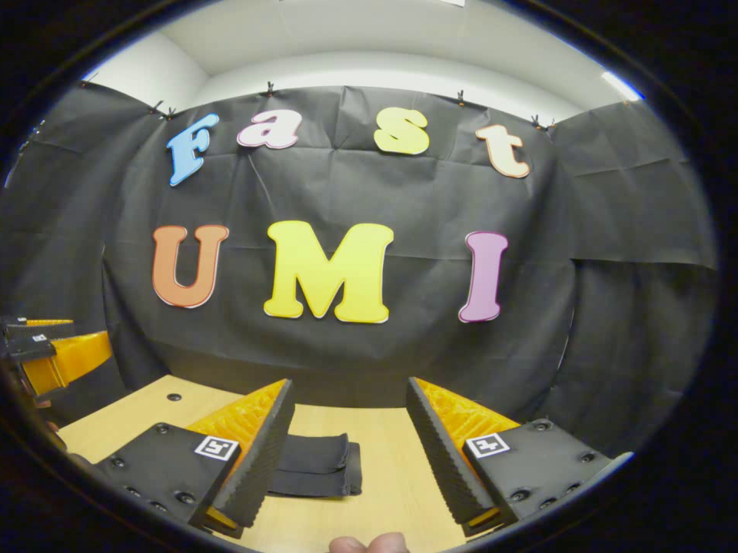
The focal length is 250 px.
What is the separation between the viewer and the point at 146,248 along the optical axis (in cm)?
66.8

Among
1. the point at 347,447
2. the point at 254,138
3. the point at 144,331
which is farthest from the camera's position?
the point at 254,138

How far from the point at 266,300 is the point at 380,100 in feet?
3.517

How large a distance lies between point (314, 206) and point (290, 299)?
33.3 cm

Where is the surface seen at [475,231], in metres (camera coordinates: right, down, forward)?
(0.375, -0.179, 0.805)

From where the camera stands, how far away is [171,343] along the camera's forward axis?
0.636 meters

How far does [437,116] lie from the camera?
0.892 m

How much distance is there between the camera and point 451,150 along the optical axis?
87.4 cm

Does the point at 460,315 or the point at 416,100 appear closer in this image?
the point at 460,315

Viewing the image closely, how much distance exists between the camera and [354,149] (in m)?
0.805

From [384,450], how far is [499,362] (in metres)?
0.521

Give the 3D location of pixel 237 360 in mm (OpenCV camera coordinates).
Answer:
(-405, 297, 654)

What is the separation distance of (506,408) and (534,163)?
1.234 m

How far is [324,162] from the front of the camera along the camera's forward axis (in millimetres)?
774

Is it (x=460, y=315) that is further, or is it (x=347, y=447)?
(x=460, y=315)

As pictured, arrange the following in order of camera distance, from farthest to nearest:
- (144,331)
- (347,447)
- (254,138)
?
(254,138), (144,331), (347,447)

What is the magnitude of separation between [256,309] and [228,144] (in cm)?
76.4

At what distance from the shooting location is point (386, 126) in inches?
33.00

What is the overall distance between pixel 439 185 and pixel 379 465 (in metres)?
0.996

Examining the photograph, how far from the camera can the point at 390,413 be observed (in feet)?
2.286

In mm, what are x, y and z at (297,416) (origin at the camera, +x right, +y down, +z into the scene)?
(-208, 487, 625)

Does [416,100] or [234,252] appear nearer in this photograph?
[234,252]

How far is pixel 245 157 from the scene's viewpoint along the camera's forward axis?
752mm
